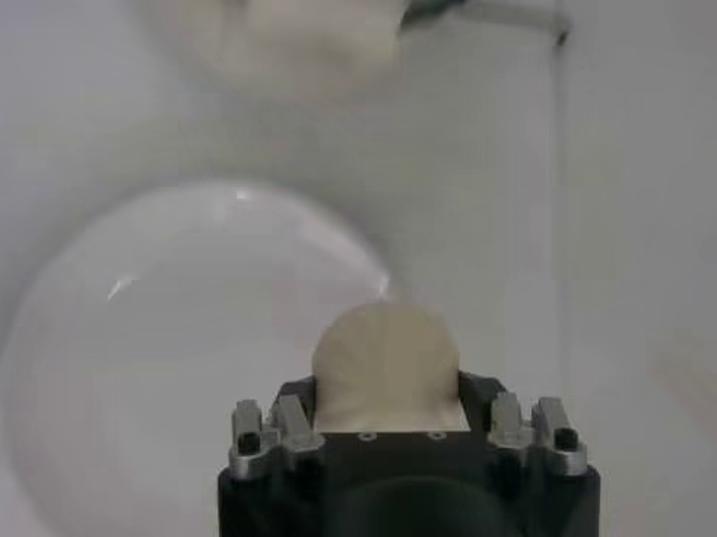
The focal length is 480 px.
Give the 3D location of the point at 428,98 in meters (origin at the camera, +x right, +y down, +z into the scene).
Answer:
(0.071, -0.172, 0.489)

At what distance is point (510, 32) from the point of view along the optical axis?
1.740 ft

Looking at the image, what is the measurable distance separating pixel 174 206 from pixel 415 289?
0.756 feet

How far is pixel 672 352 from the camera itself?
23.09 inches

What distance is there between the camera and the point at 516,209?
519 millimetres

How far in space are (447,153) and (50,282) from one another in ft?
1.202

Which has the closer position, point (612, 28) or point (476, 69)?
point (476, 69)

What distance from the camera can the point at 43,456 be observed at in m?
0.337

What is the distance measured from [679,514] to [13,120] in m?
0.804

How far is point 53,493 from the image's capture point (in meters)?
0.336

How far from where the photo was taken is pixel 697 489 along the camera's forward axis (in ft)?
1.930

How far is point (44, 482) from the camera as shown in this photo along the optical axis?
0.334 m

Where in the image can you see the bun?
(384, 365)

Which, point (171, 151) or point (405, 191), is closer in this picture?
point (171, 151)

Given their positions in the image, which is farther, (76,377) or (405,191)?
(405,191)

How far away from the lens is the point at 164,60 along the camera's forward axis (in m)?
0.402

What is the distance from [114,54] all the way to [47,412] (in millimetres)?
279

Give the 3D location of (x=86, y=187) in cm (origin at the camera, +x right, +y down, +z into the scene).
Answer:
(-21.1, -6.3, 37.7)
